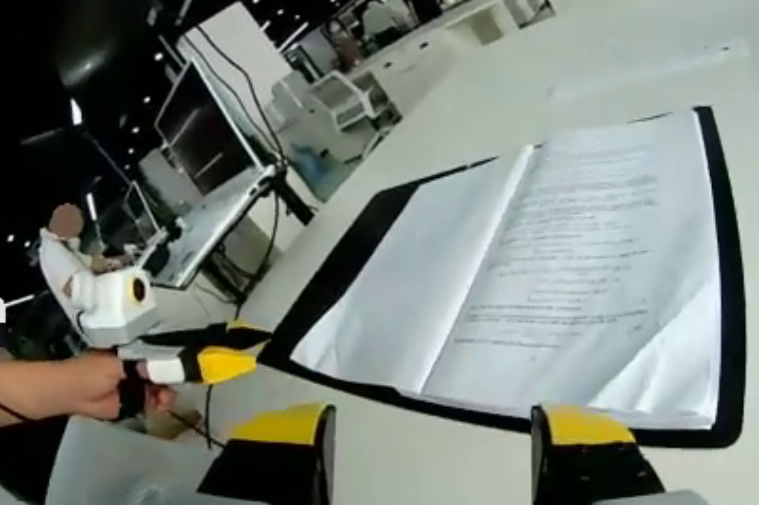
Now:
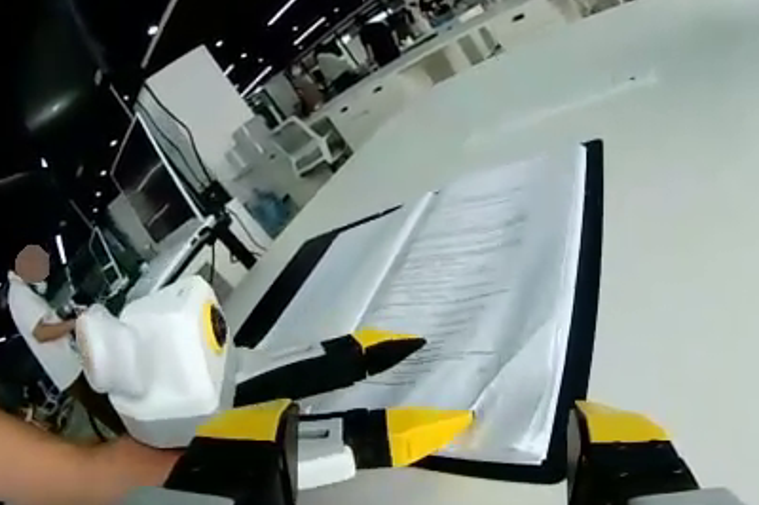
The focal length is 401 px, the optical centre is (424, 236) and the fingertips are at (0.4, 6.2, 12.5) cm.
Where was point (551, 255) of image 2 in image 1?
[693, 217]
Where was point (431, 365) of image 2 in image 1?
[575, 325]
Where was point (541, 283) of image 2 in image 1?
[689, 245]
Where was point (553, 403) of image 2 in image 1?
[718, 367]
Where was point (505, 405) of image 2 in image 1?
[671, 368]
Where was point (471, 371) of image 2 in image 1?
[625, 332]
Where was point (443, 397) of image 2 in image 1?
[600, 362]
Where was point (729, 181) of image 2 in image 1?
out of view
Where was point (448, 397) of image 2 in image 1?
[602, 359]
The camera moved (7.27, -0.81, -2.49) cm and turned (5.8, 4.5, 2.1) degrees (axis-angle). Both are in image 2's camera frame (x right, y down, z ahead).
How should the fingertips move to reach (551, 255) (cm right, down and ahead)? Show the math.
Match in image 1: (693, 217)
Lens distortion: too large to triangulate
Depth by eye ≈ 26.7 cm
Right of the camera ≈ 8.8 cm
Down from the camera ≈ 1.3 cm
Offset = (right, down, depth) - fingertips = (8.8, 1.3, 26.7) - (0.4, 6.2, 12.5) = (8.4, -4.9, 14.2) cm
Between the fingers? no
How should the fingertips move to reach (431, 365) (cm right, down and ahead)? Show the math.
Match in image 1: (575, 325)
Lens distortion: too large to triangulate
Depth by eye ≈ 24.6 cm
Right of the camera ≈ 0.5 cm
Down from the camera ≈ 8.2 cm
Offset = (right, down, depth) - fingertips = (0.5, 8.2, 24.6) - (0.4, 6.2, 12.5) = (0.1, 2.0, 12.1) cm
Between the fingers? no
